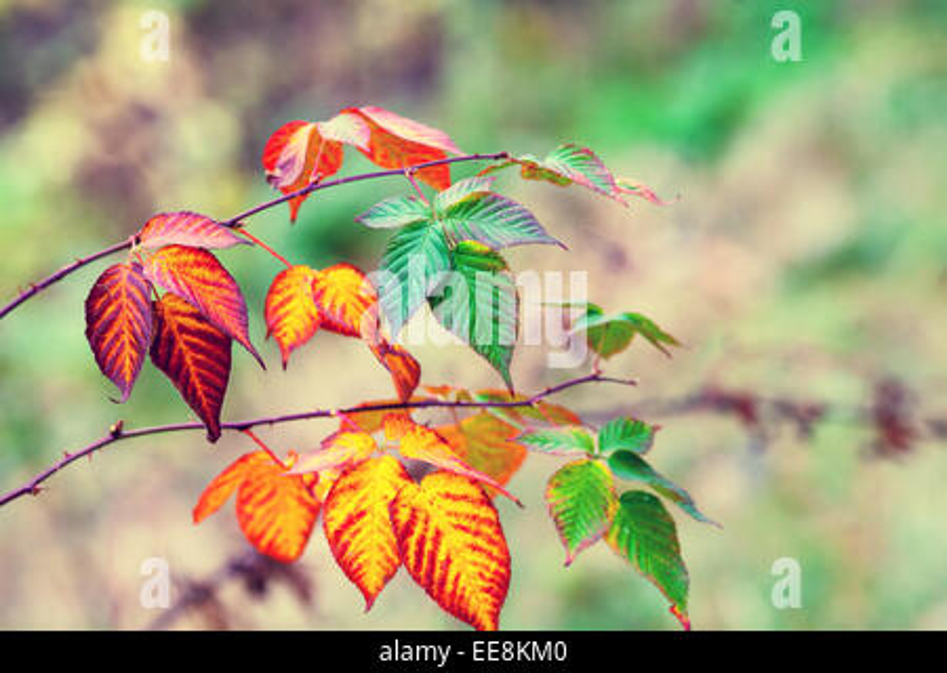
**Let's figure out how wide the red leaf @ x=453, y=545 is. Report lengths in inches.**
It measures about 1.4 in.

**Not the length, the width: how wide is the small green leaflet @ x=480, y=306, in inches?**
1.1 in or so.

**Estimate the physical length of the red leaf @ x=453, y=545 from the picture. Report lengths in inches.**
around 2.3 in

